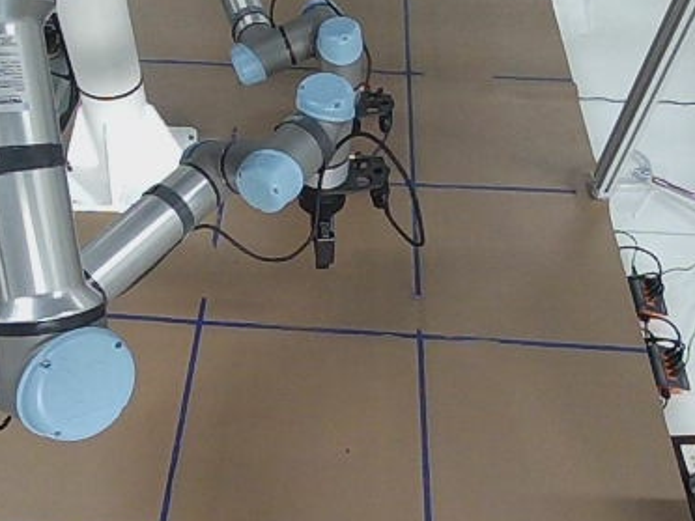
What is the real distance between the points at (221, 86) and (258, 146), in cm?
87.4
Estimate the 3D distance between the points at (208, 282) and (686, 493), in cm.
88.1
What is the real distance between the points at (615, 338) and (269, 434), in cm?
64.4
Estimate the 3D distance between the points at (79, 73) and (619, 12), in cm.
166.1
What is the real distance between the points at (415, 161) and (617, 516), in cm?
83.8
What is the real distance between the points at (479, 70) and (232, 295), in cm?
92.4
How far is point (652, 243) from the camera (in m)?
1.50
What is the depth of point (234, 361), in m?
1.21
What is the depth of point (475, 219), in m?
1.41
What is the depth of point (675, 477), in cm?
108.4
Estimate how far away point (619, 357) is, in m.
1.21
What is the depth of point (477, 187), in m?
1.46
